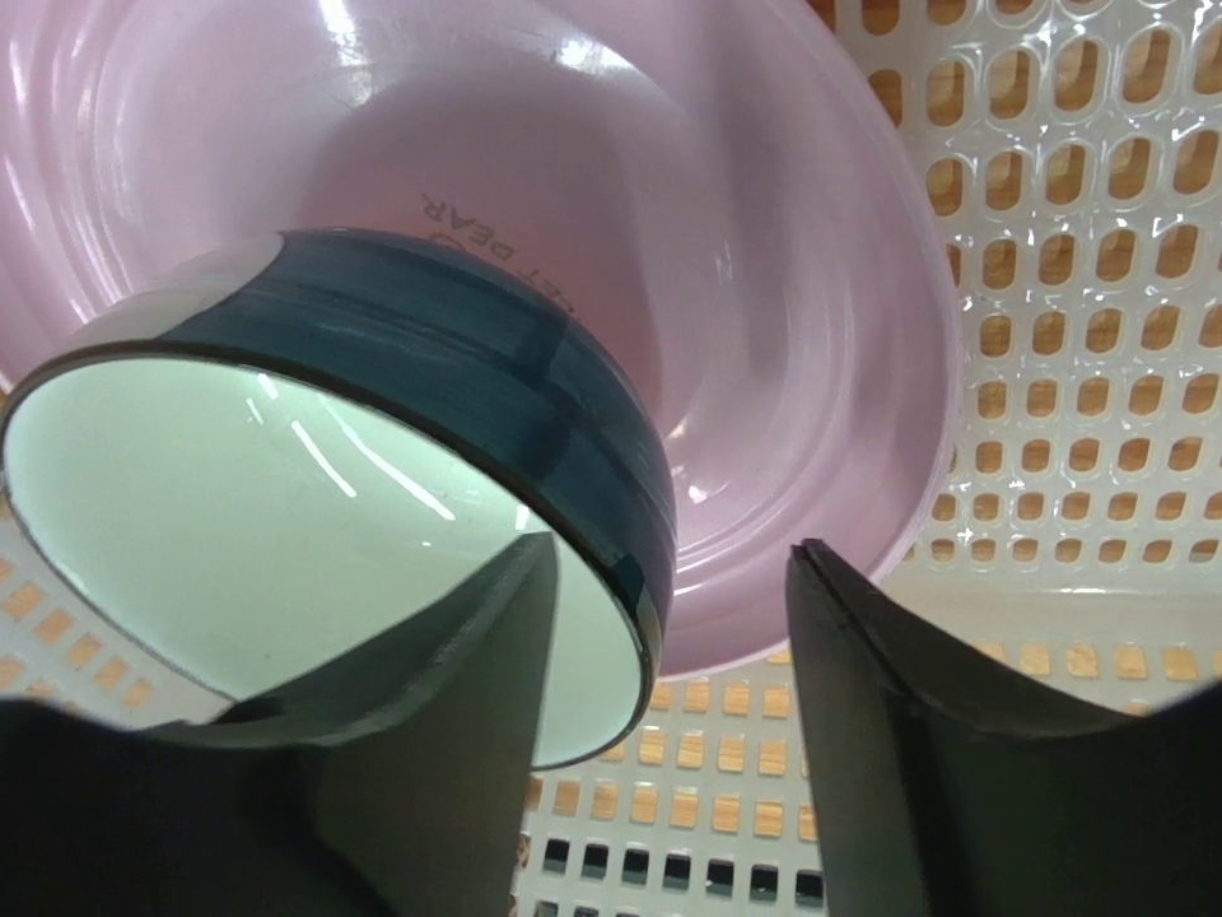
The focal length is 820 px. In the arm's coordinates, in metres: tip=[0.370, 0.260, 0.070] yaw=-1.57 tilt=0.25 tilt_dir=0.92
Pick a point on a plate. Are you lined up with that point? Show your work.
Plate: pixel (745, 250)
Where the gripper would land: (665, 550)
Gap right in the picture: about 0.007 m
Gap up in the picture: about 0.038 m
Picture right, in the arm's axes = (cos(yaw), sin(yaw)) = (cos(-1.57), sin(-1.57)) = (0.001, -1.000)
Picture up, in the arm's axes = (-sin(yaw), cos(yaw)) = (1.000, 0.001)
Move = gap right * picture right + gap up * picture up = 0.007 * (0.001, -1.000) + 0.038 * (1.000, 0.001) = (0.038, -0.007) m
Goal = tip + move = (0.370, 0.260) + (0.038, -0.007) = (0.408, 0.253) m
Length of the move = sqrt(0.038^2 + (-0.007)^2) = 0.039 m
Lined up (within 0.02 m)? 0.039 >= 0.02, so no
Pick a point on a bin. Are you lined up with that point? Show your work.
Bin: pixel (1204, 287)
Where the gripper would land: (665, 550)
Gap right in the picture: about 0.089 m
Gap up in the picture: about 0.038 m
Picture right, in the arm's axes = (cos(yaw), sin(yaw)) = (cos(-1.57), sin(-1.57)) = (0.001, -1.000)
Picture up, in the arm's axes = (-sin(yaw), cos(yaw)) = (1.000, 0.001)
Move = gap right * picture right + gap up * picture up = 0.089 * (0.001, -1.000) + 0.038 * (1.000, 0.001) = (0.038, -0.089) m
Goal = tip + move = (0.370, 0.260) + (0.038, -0.089) = (0.408, 0.171) m
Length of the move = sqrt(0.038^2 + (-0.089)^2) = 0.097 m
Lined up (within 0.02 m)? 0.097 >= 0.02, so no
